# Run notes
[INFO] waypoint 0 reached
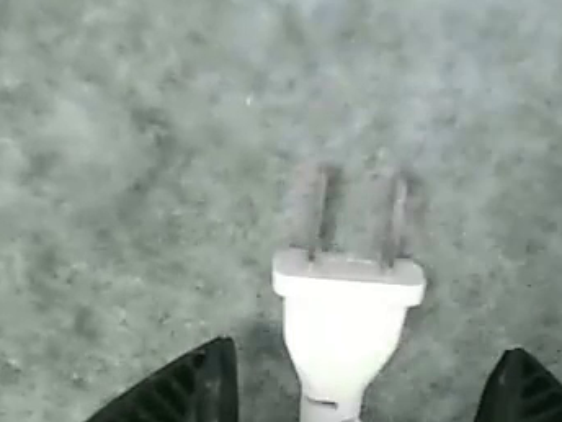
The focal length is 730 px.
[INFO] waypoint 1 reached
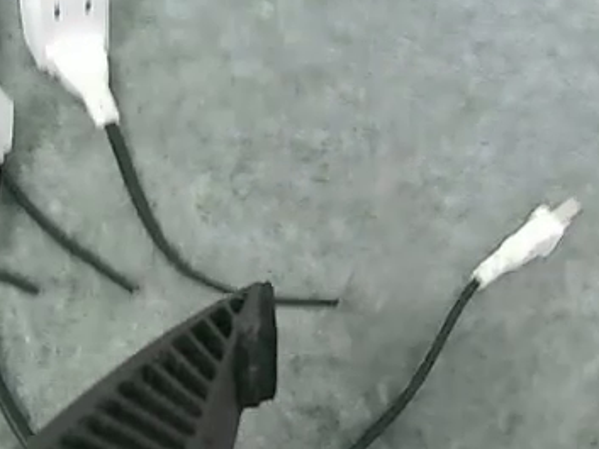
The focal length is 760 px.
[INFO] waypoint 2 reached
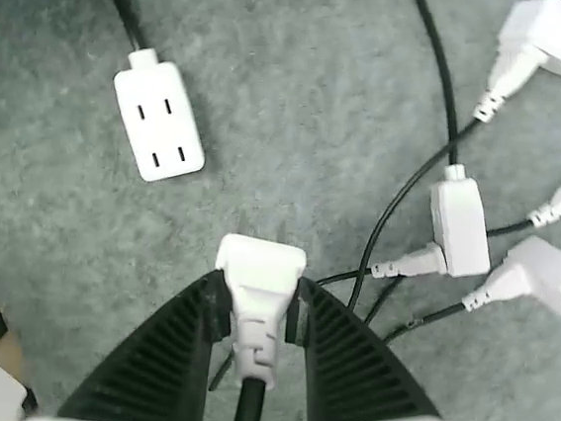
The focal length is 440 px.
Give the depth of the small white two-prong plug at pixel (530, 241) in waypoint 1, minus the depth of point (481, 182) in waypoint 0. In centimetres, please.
16.9 cm

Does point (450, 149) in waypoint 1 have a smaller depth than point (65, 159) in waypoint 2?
no

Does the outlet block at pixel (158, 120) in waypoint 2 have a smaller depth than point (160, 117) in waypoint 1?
yes

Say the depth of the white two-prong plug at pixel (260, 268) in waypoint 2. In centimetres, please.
around 12.7 cm

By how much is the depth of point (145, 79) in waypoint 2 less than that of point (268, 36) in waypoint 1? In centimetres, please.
13.5 cm

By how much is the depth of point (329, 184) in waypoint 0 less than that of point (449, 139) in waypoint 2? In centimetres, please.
11.6 cm

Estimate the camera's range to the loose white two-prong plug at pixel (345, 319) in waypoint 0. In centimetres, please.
around 11.8 cm

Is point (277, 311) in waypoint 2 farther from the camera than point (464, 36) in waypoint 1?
no

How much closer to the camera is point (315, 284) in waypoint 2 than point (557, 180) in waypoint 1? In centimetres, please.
18.9 cm

